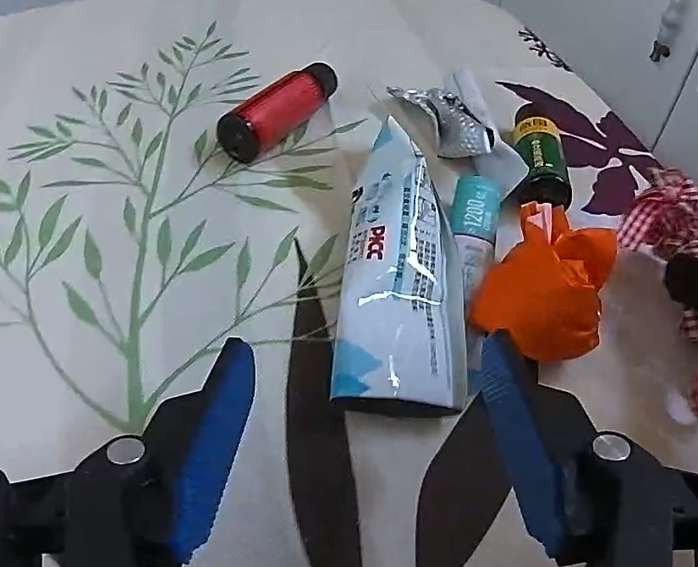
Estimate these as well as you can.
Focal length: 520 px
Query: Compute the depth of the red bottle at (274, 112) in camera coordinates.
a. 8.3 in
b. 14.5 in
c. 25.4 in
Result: a.
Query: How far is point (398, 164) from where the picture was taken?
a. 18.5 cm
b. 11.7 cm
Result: a.
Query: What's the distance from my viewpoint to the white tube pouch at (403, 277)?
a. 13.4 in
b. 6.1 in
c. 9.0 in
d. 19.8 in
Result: b.
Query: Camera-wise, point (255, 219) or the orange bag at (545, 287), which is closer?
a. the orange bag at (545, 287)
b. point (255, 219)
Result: a.
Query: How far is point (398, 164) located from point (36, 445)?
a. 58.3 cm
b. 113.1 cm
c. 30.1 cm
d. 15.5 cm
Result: d.
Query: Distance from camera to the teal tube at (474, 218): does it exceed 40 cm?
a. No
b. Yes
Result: a.
